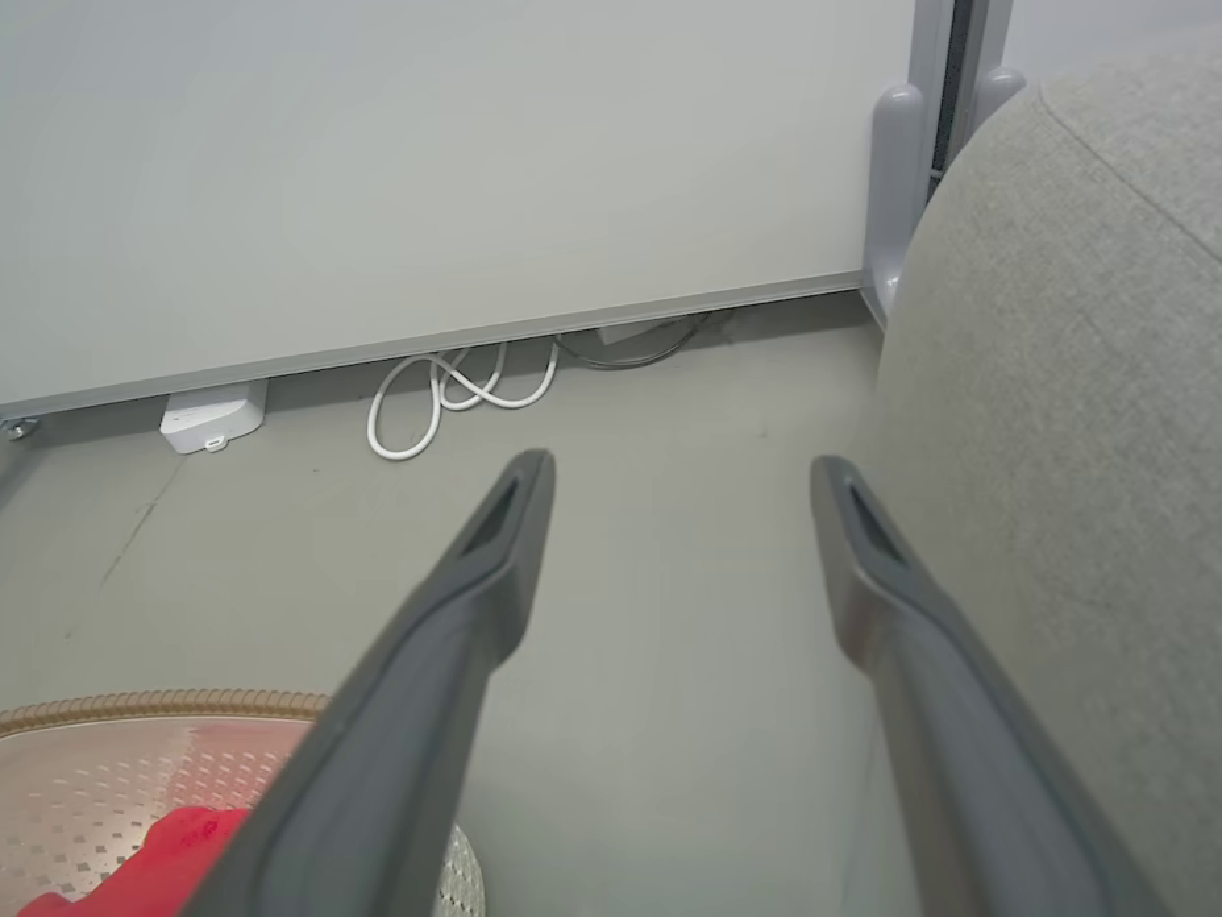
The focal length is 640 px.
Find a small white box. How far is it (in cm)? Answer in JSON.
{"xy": [212, 419], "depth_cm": 65.3}
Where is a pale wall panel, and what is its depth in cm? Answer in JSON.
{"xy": [377, 142], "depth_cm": 48.7}
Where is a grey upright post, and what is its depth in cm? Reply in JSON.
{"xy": [898, 182], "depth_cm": 53.7}
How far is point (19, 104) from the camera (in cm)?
44.1
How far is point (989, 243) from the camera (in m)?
0.229
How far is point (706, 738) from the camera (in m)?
0.409
